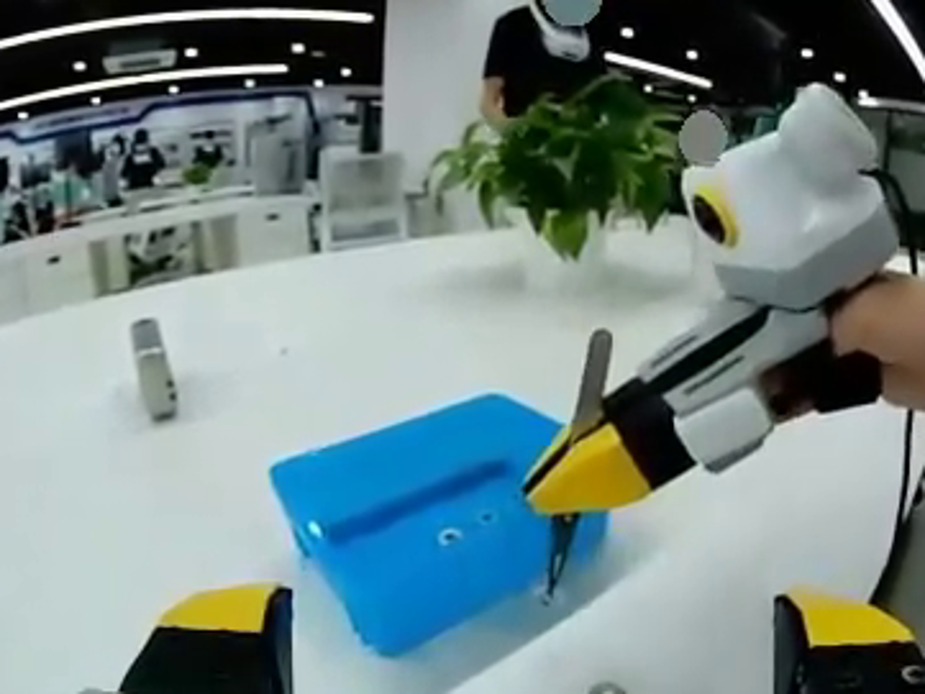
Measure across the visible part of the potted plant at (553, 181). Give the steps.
Real size ≈ 32.0 cm
Endpoints: (479, 208), (674, 138)
Size in the image = √((674 − 479)² + (208 − 138)²) = 207 px
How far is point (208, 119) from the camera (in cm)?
433.1
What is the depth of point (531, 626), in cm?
23.9
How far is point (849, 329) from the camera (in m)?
0.177
